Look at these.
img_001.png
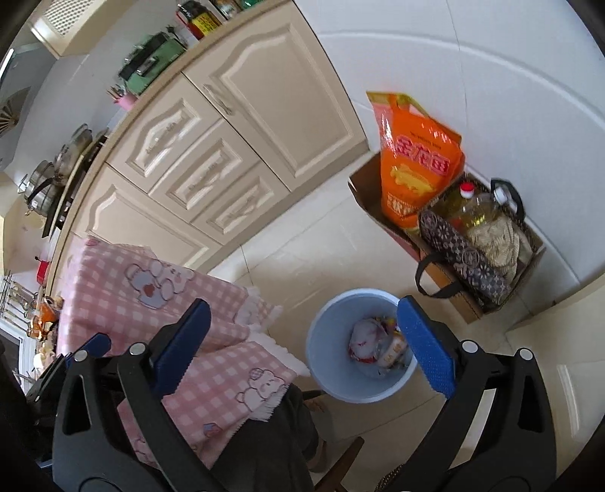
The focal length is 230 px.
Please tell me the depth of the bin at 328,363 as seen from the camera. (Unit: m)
0.496 m
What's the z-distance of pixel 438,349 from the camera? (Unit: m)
0.068 m
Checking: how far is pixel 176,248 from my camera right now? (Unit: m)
0.945 m
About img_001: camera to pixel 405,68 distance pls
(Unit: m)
0.383 m
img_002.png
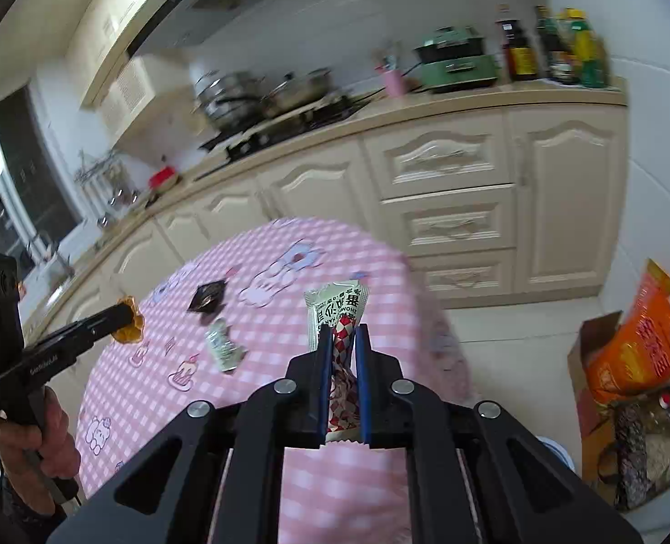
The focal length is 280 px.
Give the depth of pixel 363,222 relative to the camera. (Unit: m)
0.901 m
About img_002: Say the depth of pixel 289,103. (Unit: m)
0.866 m
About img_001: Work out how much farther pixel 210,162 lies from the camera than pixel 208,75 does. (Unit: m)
0.210 m
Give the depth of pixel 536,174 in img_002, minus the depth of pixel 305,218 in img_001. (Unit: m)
-0.424 m
